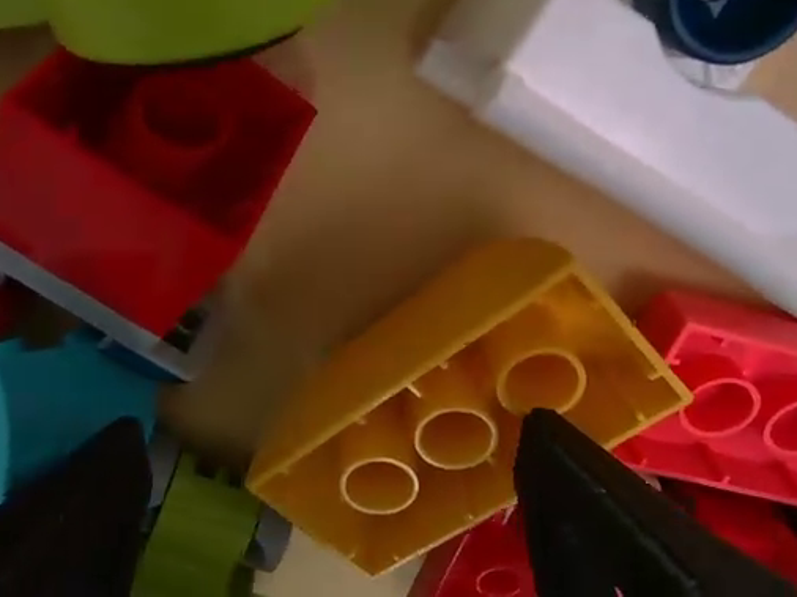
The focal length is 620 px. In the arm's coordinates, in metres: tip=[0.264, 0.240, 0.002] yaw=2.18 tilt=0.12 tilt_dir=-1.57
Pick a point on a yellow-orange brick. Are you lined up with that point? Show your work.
Yellow-orange brick: pixel (451, 408)
Going straight down, the gripper lands at: (338, 422)
Offset right in the image ≈ 0.017 m
Offset up in the image ≈ 0.007 m
Image right, in the arm's axes = (cos(yaw), sin(yaw)) = (cos(2.18), sin(2.18)) = (-0.572, 0.820)
Image up, in the arm's axes = (-sin(yaw), cos(yaw)) = (-0.820, -0.572)
Move = offset right × image right + offset up × image up = 0.017 × (-0.572, 0.820) + 0.007 × (-0.820, -0.572) = (-0.015, 0.010) m
Target = tip + move = (0.264, 0.240) + (-0.015, 0.010) = (0.249, 0.250) m
Length of the move = √((-0.015)² + 0.010²) = 0.018 m
Lined up (within 0.02 m)? 0.018 < 0.02, so yes
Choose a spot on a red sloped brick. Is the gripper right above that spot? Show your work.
Red sloped brick: pixel (136, 196)
Going straight down, the gripper lands at: (338, 422)
Offset right in the image ≈ -0.023 m
Offset up in the image ≈ 0.043 m
Image right, in the arm's axes = (cos(yaw), sin(yaw)) = (cos(2.18), sin(2.18)) = (-0.572, 0.820)
Image up, in the arm's axes = (-sin(yaw), cos(yaw)) = (-0.820, -0.572)
Move = offset right × image right + offset up × image up = -0.023 × (-0.572, 0.820) + 0.043 × (-0.820, -0.572) = (-0.022, -0.043) m
Target = tip + move = (0.264, 0.240) + (-0.022, -0.043) = (0.242, 0.197) m
Length of the move = √((-0.022)² + (-0.043)²) = 0.048 m
Lined up (within 0.02 m)? 0.048 ≥ 0.02, so no
